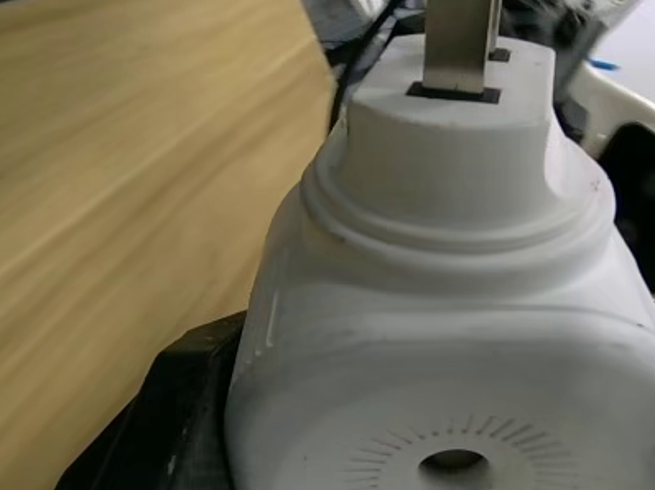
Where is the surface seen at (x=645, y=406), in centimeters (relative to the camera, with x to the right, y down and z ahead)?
(3.4, 1.8, 6.6)

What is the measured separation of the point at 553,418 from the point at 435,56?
1.64 inches

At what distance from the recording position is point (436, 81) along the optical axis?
0.231 ft

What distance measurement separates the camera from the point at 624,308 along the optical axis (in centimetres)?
6.8

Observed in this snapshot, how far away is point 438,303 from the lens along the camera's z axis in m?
0.068

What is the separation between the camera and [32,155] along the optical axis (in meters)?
0.324

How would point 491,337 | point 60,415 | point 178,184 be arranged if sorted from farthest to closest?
point 178,184 → point 60,415 → point 491,337

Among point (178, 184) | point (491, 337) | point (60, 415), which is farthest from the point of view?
point (178, 184)

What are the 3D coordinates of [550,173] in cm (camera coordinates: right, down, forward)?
(2.4, -0.8, 6.9)

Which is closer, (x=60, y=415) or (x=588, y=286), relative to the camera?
(x=588, y=286)

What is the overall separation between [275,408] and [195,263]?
349 millimetres

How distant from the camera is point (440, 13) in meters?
0.067

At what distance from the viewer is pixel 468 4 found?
2.62 inches

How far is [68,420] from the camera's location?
30.2cm

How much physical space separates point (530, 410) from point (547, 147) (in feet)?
0.094

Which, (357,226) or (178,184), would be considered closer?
(357,226)

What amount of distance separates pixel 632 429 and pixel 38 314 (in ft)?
0.955

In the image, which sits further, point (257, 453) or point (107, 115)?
point (107, 115)

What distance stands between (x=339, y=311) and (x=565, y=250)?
2.5cm

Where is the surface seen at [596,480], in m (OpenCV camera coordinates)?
(0.032, 0.029, 0.074)

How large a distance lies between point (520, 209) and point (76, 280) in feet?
0.987

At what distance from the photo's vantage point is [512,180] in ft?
0.215

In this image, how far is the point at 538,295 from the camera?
0.222 feet
